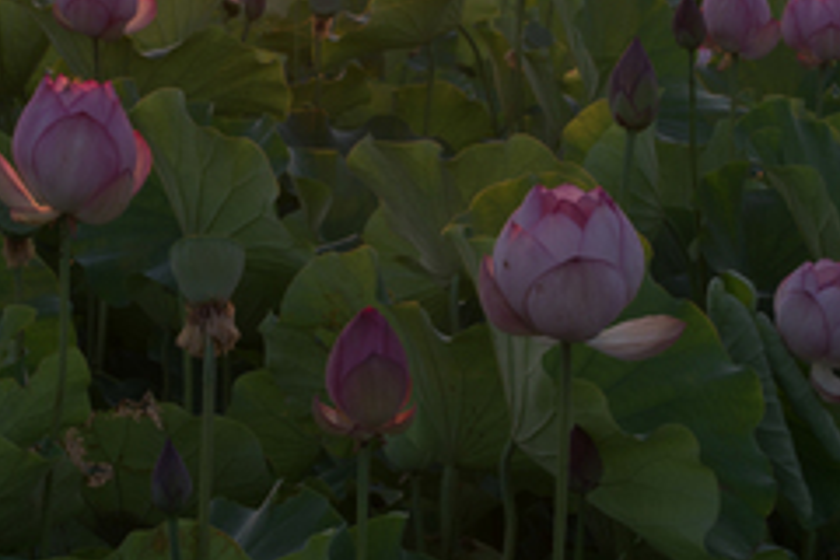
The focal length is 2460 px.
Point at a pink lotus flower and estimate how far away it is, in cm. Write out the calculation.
Pixel: (572, 274)
Endpoints: (509, 222), (663, 348)
Apparent size = √((663 - 509)² + (348 - 222)²) = 199 px
Physical size ≈ 19.2 cm
Depth = focal length × physical size / apparent size = 2460 × 19.2 / 199 = 237.3 cm
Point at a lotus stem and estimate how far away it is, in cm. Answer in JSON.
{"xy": [558, 540], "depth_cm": 237.5}
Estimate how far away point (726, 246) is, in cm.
248.6
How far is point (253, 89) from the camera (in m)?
2.598
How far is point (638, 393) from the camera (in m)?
2.424
